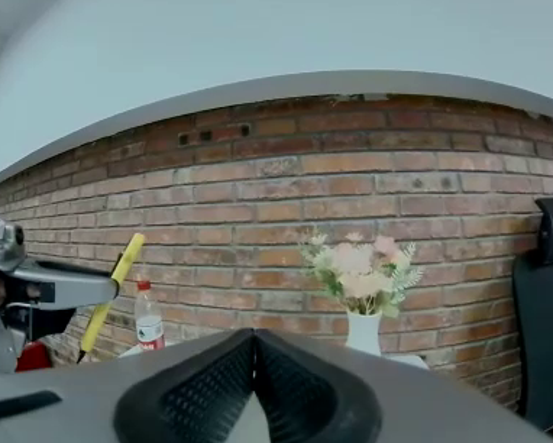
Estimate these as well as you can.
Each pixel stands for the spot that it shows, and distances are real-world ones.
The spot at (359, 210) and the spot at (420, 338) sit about 366 mm from each other.
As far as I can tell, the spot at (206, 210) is 565 mm from the camera.
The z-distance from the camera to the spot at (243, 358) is 95 mm.
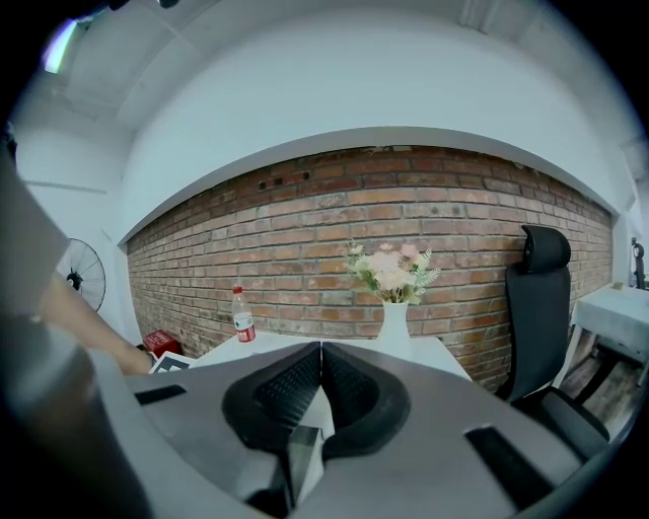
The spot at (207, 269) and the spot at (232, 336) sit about 353 mm from each other.
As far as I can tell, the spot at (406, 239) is 455 mm from the camera.
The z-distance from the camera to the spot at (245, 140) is 415 mm.
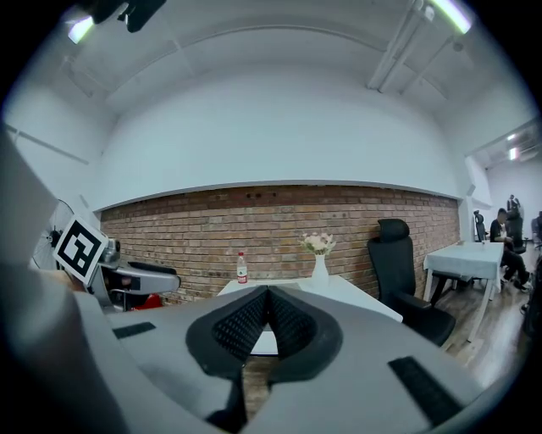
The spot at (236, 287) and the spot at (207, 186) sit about 685 mm from each other.
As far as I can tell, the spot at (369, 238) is 845 mm from the camera.
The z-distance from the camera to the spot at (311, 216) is 881 mm.
